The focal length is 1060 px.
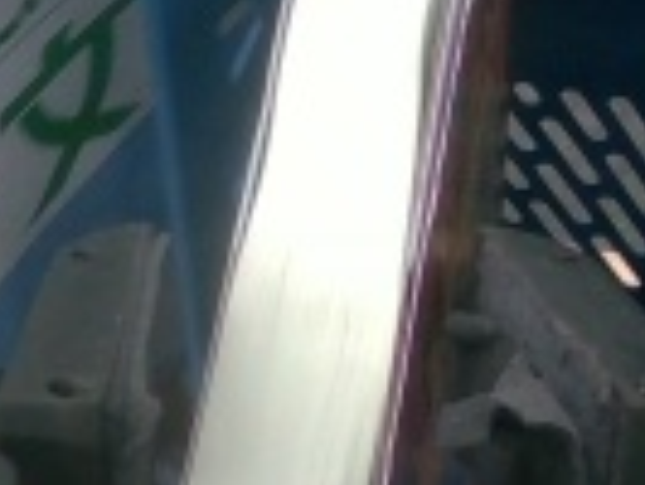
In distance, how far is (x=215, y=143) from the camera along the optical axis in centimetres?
13.7

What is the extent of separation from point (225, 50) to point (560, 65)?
120 mm

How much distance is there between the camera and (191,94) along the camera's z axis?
5.28 inches

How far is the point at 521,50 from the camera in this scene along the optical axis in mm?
241

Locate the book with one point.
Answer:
(332, 215)

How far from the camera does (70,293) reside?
0.291 feet

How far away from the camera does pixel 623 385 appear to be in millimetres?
77

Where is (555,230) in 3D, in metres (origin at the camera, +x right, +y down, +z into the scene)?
(0.064, -0.003, 0.300)

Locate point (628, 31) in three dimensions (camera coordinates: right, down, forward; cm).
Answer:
(6.3, -4.4, 22.6)

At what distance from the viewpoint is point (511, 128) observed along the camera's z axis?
0.875 feet

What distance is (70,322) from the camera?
3.30 inches

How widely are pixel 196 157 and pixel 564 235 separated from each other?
0.191 meters

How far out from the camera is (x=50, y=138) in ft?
0.578
